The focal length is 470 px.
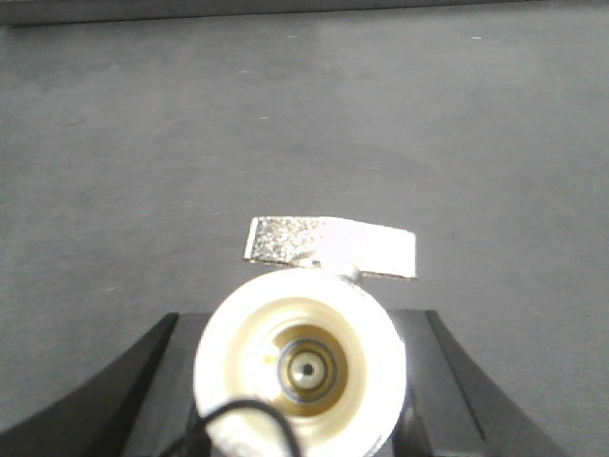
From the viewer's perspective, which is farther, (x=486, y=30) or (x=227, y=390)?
(x=486, y=30)

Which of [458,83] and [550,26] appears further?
[550,26]

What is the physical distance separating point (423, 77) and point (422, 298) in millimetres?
399

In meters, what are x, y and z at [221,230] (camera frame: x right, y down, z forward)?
(-0.082, 0.026, 0.532)

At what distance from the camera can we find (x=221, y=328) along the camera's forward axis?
10.1 centimetres

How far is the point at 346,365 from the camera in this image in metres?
0.103

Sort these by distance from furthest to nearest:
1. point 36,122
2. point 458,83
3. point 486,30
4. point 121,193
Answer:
point 486,30
point 458,83
point 36,122
point 121,193

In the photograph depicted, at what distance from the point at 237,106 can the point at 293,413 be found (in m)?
0.615

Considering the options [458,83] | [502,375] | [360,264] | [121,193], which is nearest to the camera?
[360,264]

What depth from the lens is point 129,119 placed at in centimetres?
65.8

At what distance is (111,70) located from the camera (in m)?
0.732

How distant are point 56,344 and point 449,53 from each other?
27.60 inches

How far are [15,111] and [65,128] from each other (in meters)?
0.087

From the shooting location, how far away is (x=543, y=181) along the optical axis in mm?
593

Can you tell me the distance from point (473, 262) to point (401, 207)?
0.102m

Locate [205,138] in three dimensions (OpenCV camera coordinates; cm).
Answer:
(-11.9, -9.3, 63.5)

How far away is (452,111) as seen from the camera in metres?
0.684

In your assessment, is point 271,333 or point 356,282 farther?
point 356,282

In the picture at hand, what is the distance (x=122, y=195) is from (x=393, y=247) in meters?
0.470

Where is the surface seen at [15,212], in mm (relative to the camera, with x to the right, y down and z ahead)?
(-320, 6, 547)

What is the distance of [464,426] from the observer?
8.2cm

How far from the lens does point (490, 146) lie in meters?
0.636

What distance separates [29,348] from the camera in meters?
0.440
